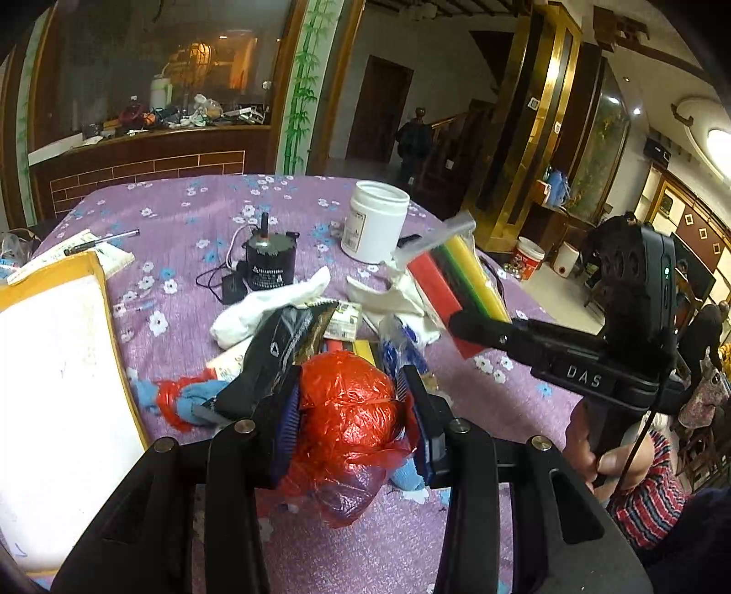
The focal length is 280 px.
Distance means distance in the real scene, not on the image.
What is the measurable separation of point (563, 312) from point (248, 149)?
281.5cm

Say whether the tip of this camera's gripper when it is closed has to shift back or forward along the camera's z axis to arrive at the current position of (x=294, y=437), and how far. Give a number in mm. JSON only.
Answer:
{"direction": "back", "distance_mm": 41}

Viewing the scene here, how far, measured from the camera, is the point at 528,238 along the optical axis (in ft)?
7.863

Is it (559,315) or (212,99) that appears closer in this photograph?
(212,99)

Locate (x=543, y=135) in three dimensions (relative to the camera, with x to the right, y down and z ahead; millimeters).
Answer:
(1487, -1265, 1512)

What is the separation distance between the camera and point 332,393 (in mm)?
96

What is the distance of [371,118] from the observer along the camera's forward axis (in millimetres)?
4039

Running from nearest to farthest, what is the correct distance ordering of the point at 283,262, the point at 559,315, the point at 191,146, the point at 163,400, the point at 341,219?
the point at 163,400 < the point at 283,262 < the point at 341,219 < the point at 191,146 < the point at 559,315

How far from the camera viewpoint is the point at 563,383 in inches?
4.15

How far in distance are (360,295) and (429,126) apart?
3226mm

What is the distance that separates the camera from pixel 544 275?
8.885ft

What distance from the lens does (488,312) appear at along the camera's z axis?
0.171 meters

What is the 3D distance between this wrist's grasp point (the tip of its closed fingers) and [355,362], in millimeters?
24

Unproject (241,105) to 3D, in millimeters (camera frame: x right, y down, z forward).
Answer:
(-492, -874, 981)

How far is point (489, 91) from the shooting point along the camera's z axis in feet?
11.157

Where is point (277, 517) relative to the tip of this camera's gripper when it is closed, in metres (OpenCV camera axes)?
(-0.048, 0.110, 0.010)

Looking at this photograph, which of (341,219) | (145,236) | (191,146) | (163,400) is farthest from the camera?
(191,146)

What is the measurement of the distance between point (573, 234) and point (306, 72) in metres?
3.480

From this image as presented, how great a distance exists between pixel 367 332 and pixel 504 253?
240.5 centimetres

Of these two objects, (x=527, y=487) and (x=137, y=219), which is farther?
(x=137, y=219)

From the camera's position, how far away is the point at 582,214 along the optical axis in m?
2.431

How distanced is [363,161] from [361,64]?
1.756 metres

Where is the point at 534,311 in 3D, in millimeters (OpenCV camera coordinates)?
(318, 21, 414)

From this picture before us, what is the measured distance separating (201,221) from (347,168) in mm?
3822

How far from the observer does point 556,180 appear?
1.893 m

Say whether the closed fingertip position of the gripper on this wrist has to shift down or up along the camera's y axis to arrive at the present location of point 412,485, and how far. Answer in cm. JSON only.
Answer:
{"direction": "down", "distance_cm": 9.8}

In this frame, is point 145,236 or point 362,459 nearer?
point 362,459
